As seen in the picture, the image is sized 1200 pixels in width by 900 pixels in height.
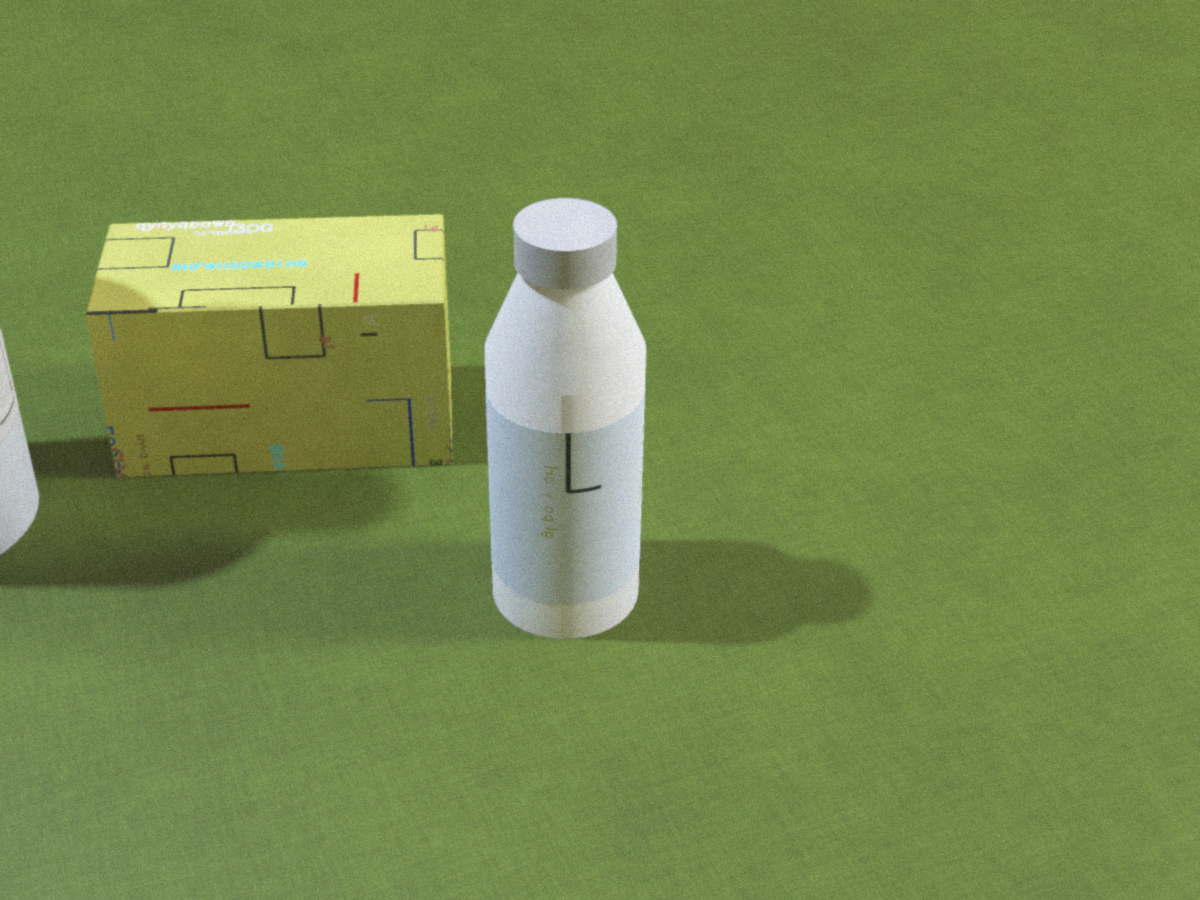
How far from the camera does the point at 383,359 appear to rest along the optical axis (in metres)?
0.626

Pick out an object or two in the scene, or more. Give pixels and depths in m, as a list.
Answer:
- bottle [565,428]: 0.532 m

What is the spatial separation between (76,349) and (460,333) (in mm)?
153

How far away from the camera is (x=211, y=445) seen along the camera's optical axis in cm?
64.3

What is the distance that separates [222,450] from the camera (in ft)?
2.114

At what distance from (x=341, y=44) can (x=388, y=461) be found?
0.367 m

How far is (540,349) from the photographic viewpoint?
0.522 metres

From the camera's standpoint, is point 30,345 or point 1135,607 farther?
point 30,345

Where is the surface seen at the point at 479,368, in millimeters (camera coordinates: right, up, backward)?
(-48, 32, -706)

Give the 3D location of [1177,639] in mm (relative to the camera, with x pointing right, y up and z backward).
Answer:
(190, -62, -587)

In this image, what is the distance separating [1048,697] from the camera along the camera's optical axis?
565 mm

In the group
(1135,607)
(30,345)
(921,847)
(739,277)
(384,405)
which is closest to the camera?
(921,847)

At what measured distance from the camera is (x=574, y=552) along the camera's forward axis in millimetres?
562

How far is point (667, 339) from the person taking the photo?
724 millimetres

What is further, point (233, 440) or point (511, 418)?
point (233, 440)

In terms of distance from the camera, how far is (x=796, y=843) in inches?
20.37

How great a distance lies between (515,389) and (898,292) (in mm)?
276

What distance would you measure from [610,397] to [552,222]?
55 mm
